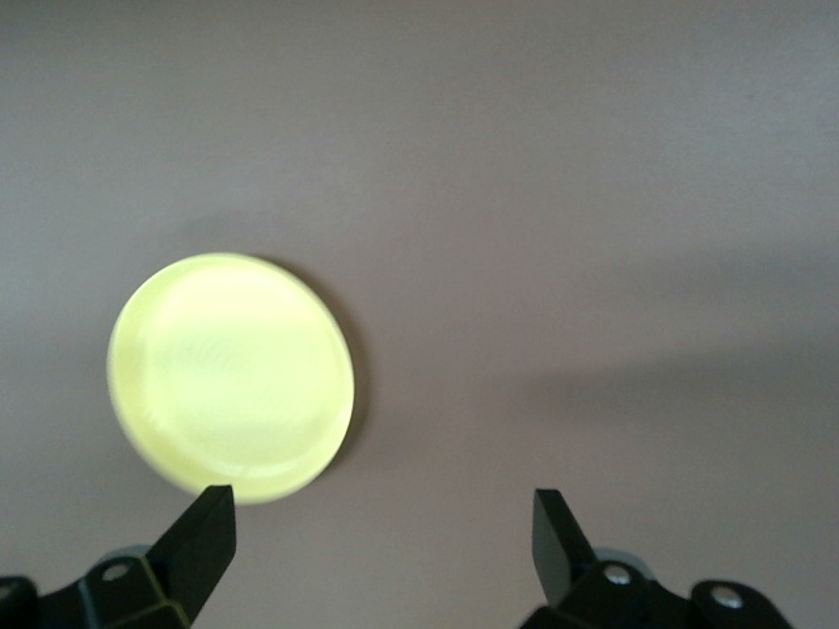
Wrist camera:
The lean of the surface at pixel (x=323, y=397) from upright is 85°.
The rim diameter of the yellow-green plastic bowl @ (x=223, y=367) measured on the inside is 175 millimetres.
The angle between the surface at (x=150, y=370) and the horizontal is 15°.
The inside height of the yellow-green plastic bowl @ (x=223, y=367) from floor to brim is 12 millimetres.
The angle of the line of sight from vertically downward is 12°.
